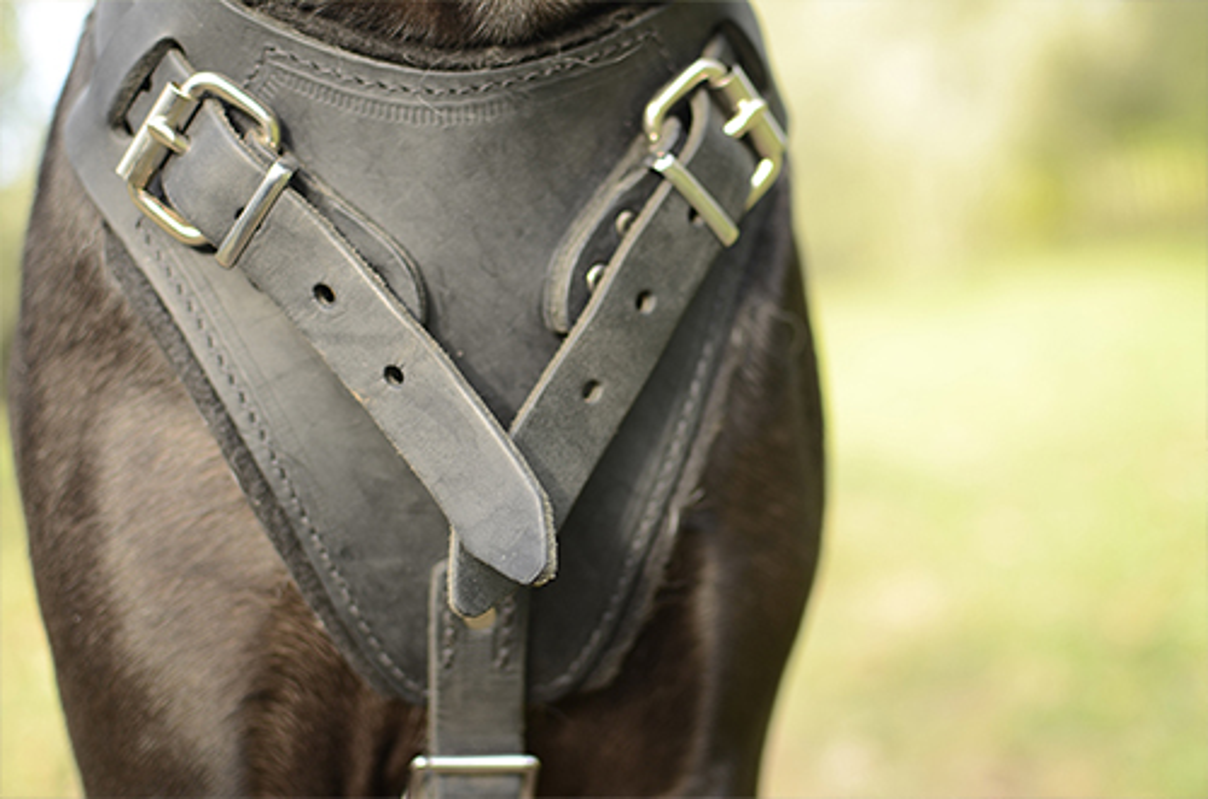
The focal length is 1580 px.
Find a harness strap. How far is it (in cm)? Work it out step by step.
Position in the image: (622, 334)
Opposite edges: (472, 609), (718, 112)
Span in the image = √((718 − 472)² + (609 − 112)²) = 555 px
Actual span ≈ 26.2 cm
Distance from the camera = focal length × actual span / span in the image = 1580 × 26.2 / 555 = 74.6 cm
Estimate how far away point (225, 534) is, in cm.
74.6
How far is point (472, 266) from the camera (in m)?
0.740
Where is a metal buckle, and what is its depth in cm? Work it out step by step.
Position in the image: (177, 143)
Opposite edges: (170, 83), (237, 259)
Span in the image = √((237 − 170)² + (259 − 83)²) = 188 px
Actual span ≈ 8.6 cm
Distance from the camera = focal length × actual span / span in the image = 1580 × 8.6 / 188 = 72.3 cm
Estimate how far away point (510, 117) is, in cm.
74.4
